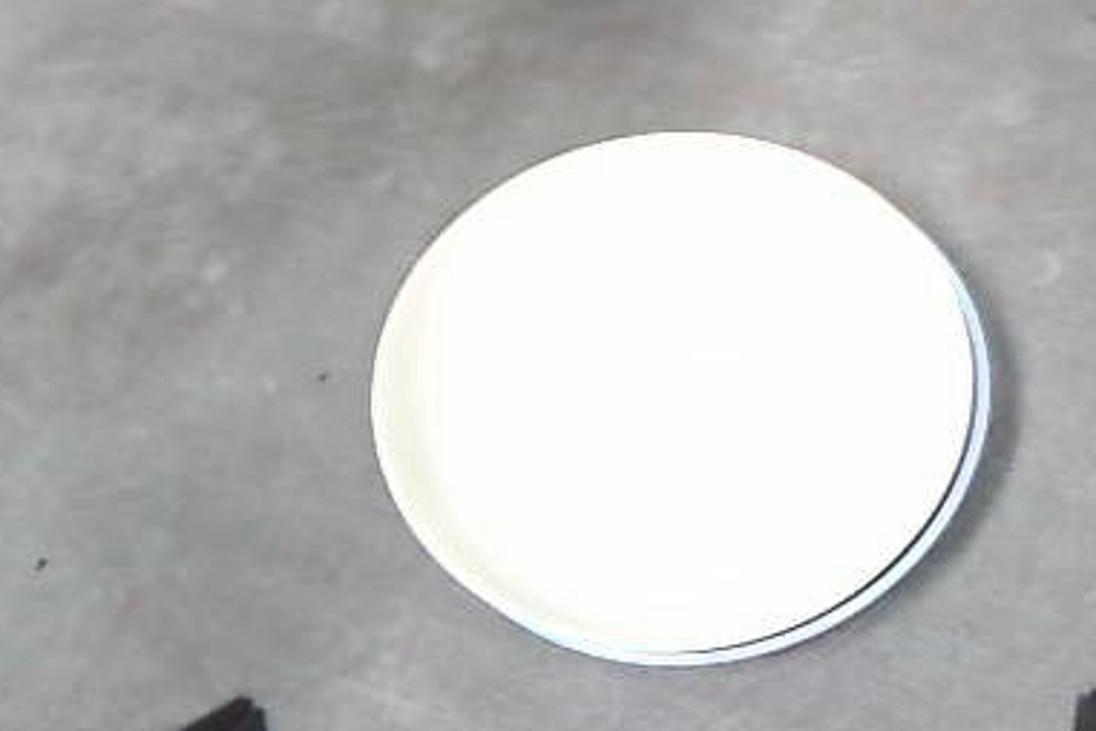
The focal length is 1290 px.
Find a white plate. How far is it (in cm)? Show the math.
Position in the image: (683, 369)
Endpoints: (481, 594), (878, 197)
Span in the image = √((878 - 481)² + (594 - 197)²) = 561 px
Real span ≈ 20.0 cm
Distance = focal length · real span / span in the image = 1290 · 20.0 / 561 = 46.0 cm
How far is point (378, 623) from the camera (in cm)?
44.8
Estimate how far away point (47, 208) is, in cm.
57.5
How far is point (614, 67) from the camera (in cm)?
56.3
